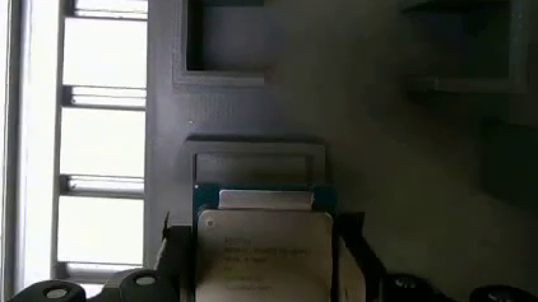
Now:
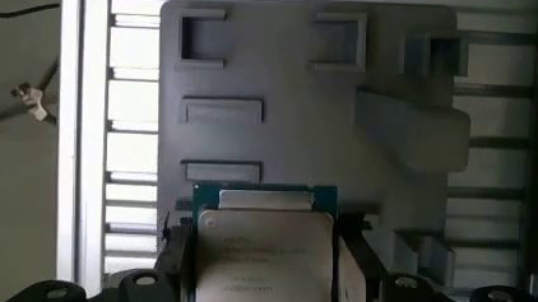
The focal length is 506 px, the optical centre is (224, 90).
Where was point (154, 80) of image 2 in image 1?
[139, 107]
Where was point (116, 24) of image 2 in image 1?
[76, 14]
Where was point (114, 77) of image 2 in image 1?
[72, 102]
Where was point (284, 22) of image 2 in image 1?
[361, 7]
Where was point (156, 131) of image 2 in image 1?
[142, 193]
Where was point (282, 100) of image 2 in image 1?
[357, 139]
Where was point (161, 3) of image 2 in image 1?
out of view
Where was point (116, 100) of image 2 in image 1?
[75, 140]
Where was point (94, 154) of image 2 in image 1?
[39, 232]
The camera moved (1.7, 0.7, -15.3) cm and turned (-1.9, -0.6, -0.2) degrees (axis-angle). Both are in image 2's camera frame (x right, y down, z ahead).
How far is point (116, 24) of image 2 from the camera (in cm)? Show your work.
In image 1: (76, 14)
Lens distortion: small
Corrected for the turn = (76, 14) rotated by (1.9, 0.6, 0.2) degrees = (81, -4)
Disparity in x = 81 - 116 = -35 px
Pixels from centre = 81 - 224 = -143 px
Depth = (focal length * move right - pixels from centre * move ahead) / disparity = (506 * 1.7 - (-143) * (-15.3)) / (-35) = (860.2 - 2187.9) / (-35) = -1327.7 / (-35) = 37.9 cm
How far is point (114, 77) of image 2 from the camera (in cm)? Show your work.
In image 1: (72, 102)
Lens distortion: small
Corrected for the turn = (72, 102) rotated by (1.9, 0.6, 0.2) degrees = (78, 85)
Disparity in x = 78 - 114 = -36 px
Pixels from centre = 78 - 224 = -146 px
Depth = (focal length * move right - pixels from centre * move ahead) / disparity = (506 * 1.7 - (-146) * (-15.3)) / (-36) = (860.2 - 2233.8) / (-36) = -1373.6 / (-36) = 38.2 cm
